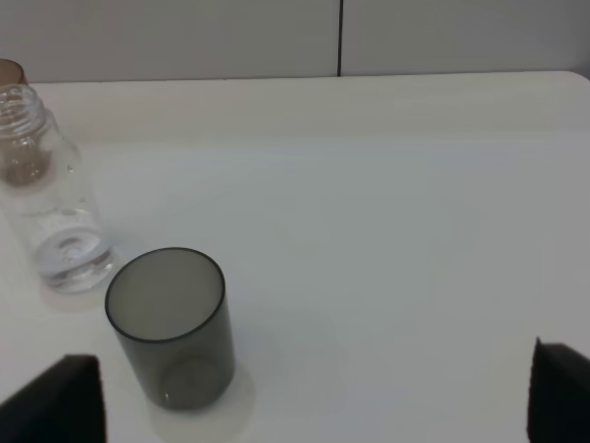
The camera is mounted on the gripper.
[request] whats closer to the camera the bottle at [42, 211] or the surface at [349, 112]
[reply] the bottle at [42, 211]
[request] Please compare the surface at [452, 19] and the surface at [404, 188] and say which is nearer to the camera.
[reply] the surface at [404, 188]
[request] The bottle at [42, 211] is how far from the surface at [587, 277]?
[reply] 39.3cm
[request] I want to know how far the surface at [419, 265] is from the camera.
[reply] 47.1cm
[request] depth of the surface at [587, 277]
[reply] 46.2cm
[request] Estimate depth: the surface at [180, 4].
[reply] 62.7cm
